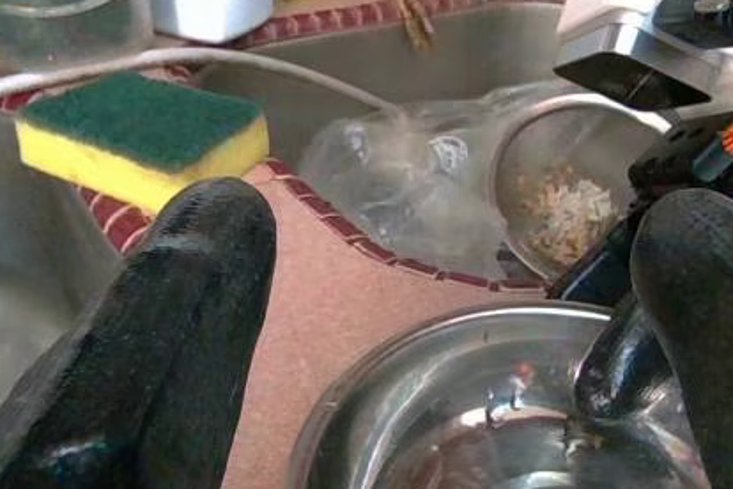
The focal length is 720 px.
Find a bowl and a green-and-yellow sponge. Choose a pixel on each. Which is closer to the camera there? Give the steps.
Bowl: at (450, 475), depth ~ 19.5 cm
Green-and-yellow sponge: at (131, 137), depth ~ 31.3 cm
Comparison: 19.5 < 31.3
Answer: bowl
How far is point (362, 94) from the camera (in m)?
0.56
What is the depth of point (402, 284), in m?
0.27
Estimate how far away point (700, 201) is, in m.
0.10
